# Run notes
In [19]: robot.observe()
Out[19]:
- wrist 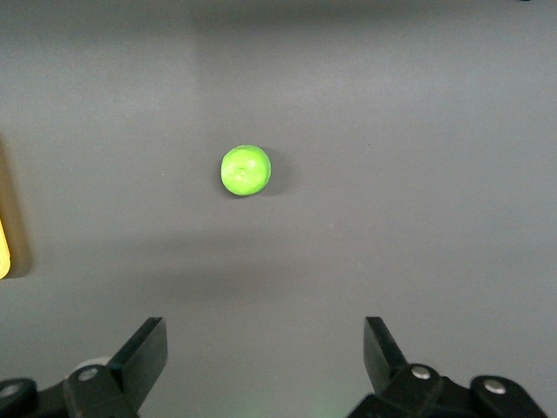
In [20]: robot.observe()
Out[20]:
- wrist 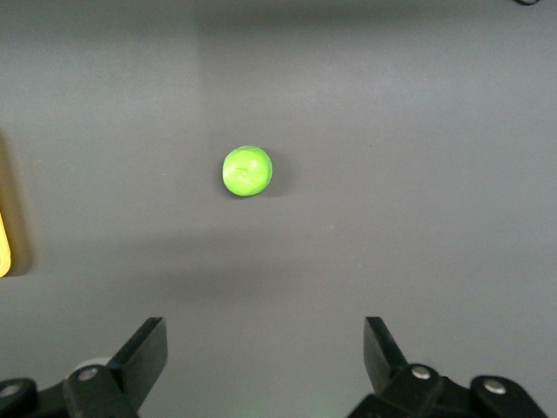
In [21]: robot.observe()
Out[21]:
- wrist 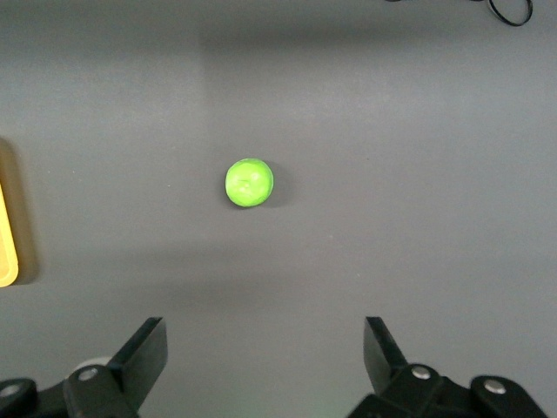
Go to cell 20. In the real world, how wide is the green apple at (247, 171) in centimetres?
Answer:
approx. 7.5 cm
